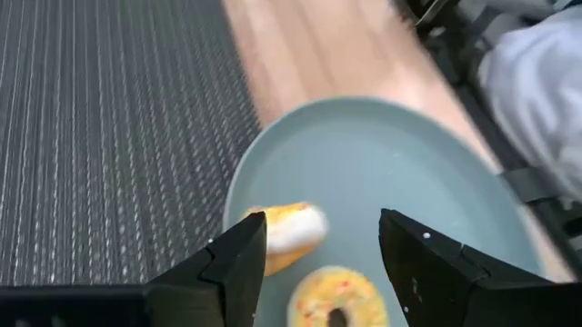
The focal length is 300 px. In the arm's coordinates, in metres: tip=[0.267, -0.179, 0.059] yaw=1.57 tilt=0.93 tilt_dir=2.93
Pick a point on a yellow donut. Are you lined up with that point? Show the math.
Yellow donut: pixel (334, 287)
Going straight down, the gripper lands at: (294, 246)
Offset right in the picture ≈ 0.021 m
Offset up in the picture ≈ -0.017 m
Picture right, in the arm's axes = (cos(yaw), sin(yaw)) = (cos(1.57), sin(1.57)) = (0.001, 1.000)
Picture up, in the arm's axes = (-sin(yaw), cos(yaw)) = (-1.000, 0.001)
Move = offset right * picture right + offset up * picture up = 0.021 * (0.001, 1.000) + (-0.017) * (-1.000, 0.001) = (0.017, 0.021) m
New position = tip + move = (0.267, -0.179) + (0.017, 0.021) = (0.284, -0.158) m
Distance to move = sqrt(0.017^2 + 0.021^2) = 0.027 m
Lined up (within 0.02 m)? 0.027 >= 0.02, so no
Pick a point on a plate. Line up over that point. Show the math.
Plate: pixel (355, 155)
Going straight down, the gripper lands at: (294, 246)
Offset right in the picture ≈ 0.049 m
Offset up in the picture ≈ 0.072 m
Picture right, in the arm's axes = (cos(yaw), sin(yaw)) = (cos(1.57), sin(1.57)) = (0.001, 1.000)
Picture up, in the arm's axes = (-sin(yaw), cos(yaw)) = (-1.000, 0.001)
Move = offset right * picture right + offset up * picture up = 0.049 * (0.001, 1.000) + 0.072 * (-1.000, 0.001) = (-0.072, 0.049) m
New position = tip + move = (0.267, -0.179) + (-0.072, 0.049) = (0.195, -0.130) m
Distance to move = sqrt((-0.072)^2 + 0.049^2) = 0.087 m
Lined up before the move (within 0.02 m)? 0.087 >= 0.02, so no
